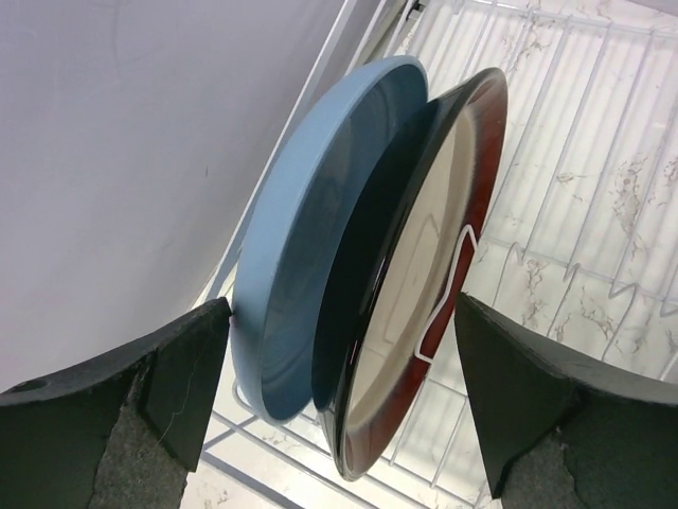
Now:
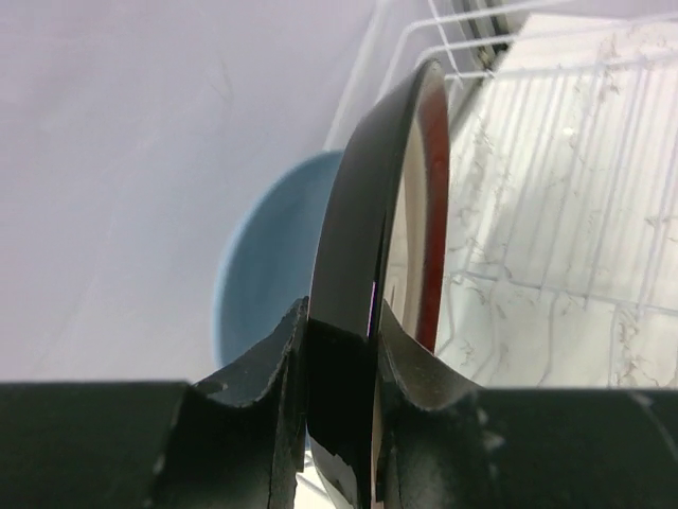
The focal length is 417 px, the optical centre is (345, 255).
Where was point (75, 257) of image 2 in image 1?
out of view
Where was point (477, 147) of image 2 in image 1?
hidden
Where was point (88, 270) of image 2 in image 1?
out of view
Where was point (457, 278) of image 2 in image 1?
hidden
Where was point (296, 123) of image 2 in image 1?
[209, 9]
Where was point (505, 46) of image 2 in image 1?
out of view
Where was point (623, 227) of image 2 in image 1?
[534, 181]
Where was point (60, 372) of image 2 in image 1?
out of view
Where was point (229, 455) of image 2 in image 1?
on the gripper
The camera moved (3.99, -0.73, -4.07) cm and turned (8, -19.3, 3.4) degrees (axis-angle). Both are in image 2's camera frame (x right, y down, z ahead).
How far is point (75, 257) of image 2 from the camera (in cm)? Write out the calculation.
In image 1: out of view, so can't triangulate
Depth by eye ≈ 25.8 cm
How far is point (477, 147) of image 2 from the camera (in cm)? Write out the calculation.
In image 1: hidden, so can't triangulate
Depth by eye ≈ 38.5 cm
